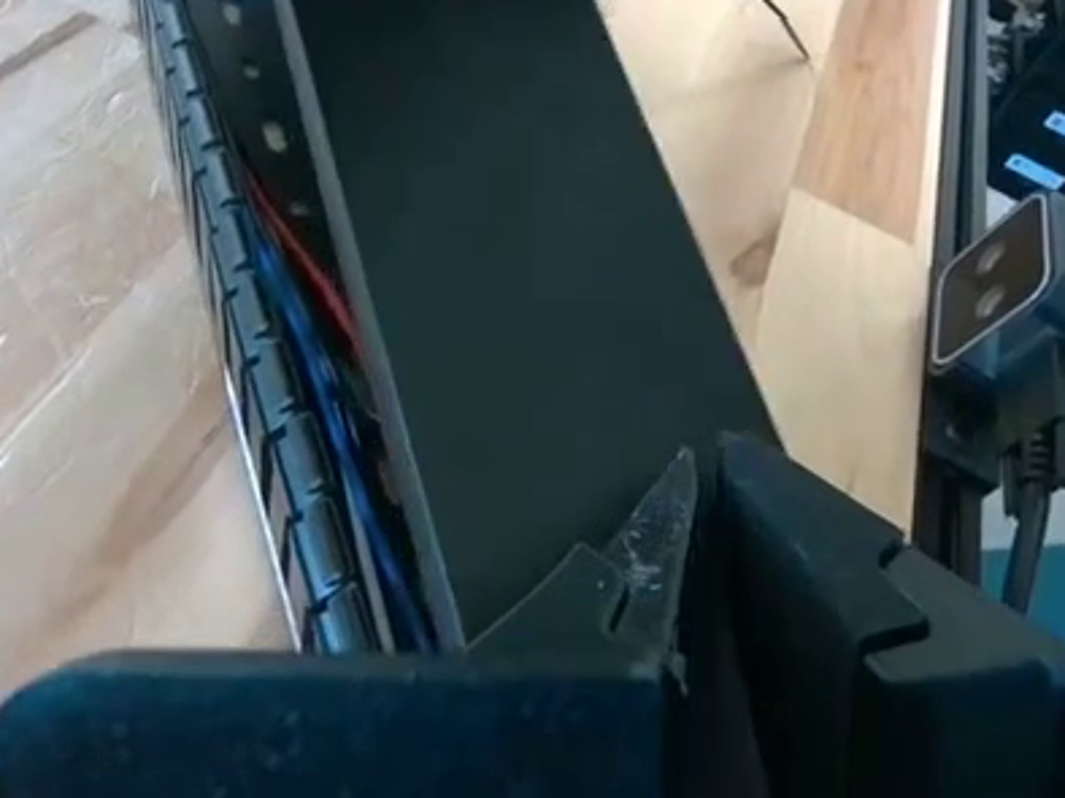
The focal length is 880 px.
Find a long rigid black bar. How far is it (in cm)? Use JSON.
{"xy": [555, 363], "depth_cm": 11.2}
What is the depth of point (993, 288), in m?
0.237
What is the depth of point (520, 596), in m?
0.099
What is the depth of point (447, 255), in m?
0.114
